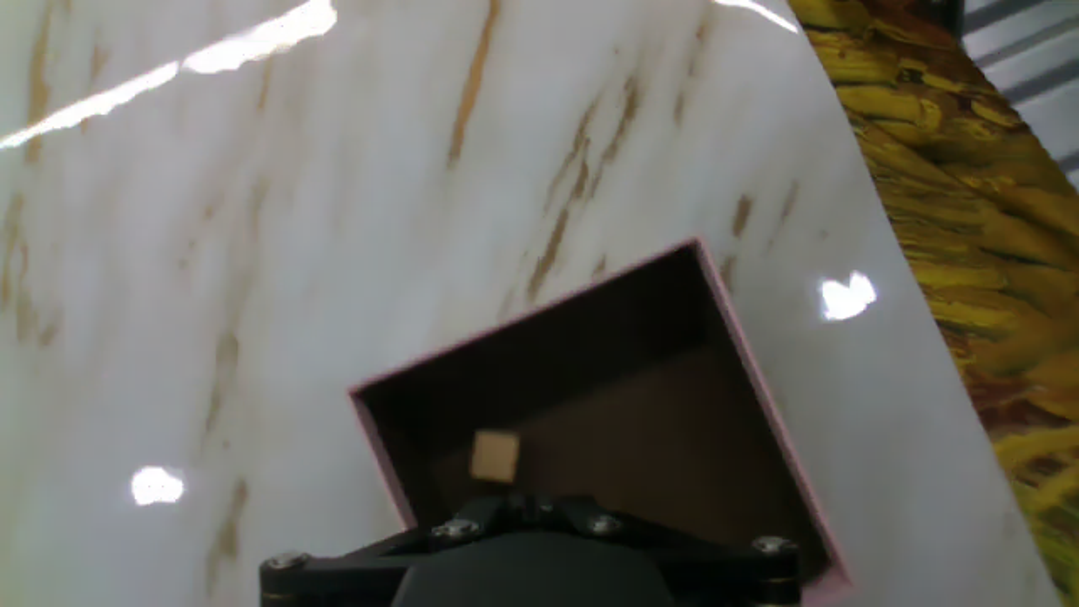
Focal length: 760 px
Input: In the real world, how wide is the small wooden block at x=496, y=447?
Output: Around 1.9 cm across.
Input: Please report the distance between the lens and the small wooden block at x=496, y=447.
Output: I'd say 32.9 cm.
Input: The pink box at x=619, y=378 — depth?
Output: Roughly 34.8 cm.
